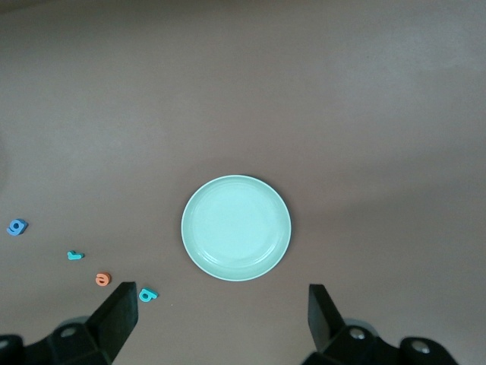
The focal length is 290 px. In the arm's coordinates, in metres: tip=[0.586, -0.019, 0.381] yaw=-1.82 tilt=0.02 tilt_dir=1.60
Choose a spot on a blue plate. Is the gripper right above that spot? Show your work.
Blue plate: at (235, 227)
Spot straight below the gripper: (241, 191)
Offset right in the image ≈ -0.011 m
Offset up in the image ≈ -0.070 m
Image right, in the arm's axes = (cos(yaw), sin(yaw)) = (cos(-1.82), sin(-1.82)) = (-0.247, -0.969)
Image up, in the arm's axes = (-sin(yaw), cos(yaw)) = (0.969, -0.247)
Move = offset right × image right + offset up × image up = -0.011 × (-0.247, -0.969) + (-0.070) × (0.969, -0.247) = (-0.065, 0.028) m
Goal = tip + move = (0.586, -0.019) + (-0.065, 0.028) = (0.521, 0.009) m
Distance to move = √((-0.065)² + 0.028²) = 0.071 m
Lined up (within 0.02 m)? 0.071 ≥ 0.02, so no
